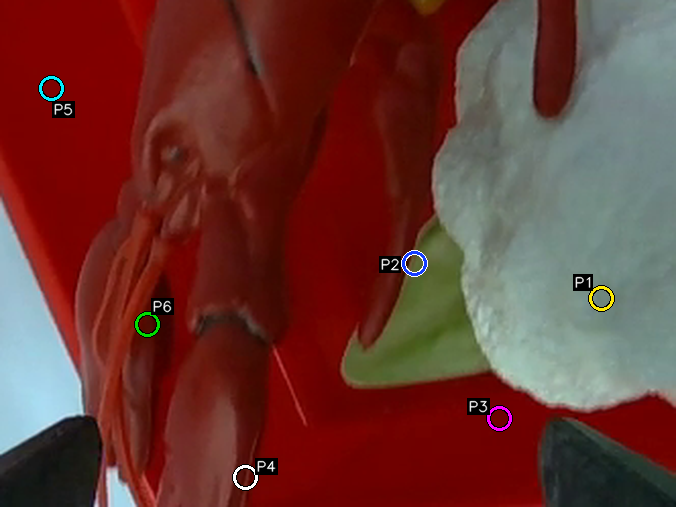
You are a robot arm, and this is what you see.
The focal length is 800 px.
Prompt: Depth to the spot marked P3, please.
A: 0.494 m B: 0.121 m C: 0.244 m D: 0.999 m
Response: C

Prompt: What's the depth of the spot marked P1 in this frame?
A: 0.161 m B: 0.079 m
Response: A

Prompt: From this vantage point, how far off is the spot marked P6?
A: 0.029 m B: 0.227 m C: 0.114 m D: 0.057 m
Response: B

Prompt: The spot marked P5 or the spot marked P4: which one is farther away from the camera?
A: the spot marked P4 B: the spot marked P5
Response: B

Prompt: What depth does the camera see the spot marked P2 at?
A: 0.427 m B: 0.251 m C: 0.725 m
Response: B

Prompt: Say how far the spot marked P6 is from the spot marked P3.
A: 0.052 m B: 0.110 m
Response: B

